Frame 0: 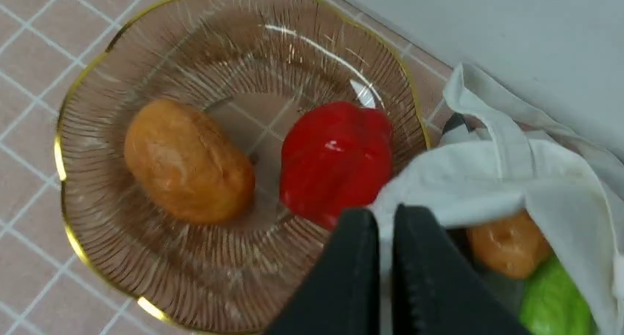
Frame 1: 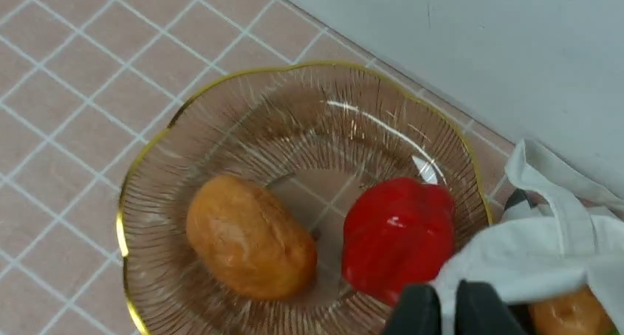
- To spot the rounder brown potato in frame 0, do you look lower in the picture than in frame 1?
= no
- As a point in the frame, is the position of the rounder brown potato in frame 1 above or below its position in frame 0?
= below
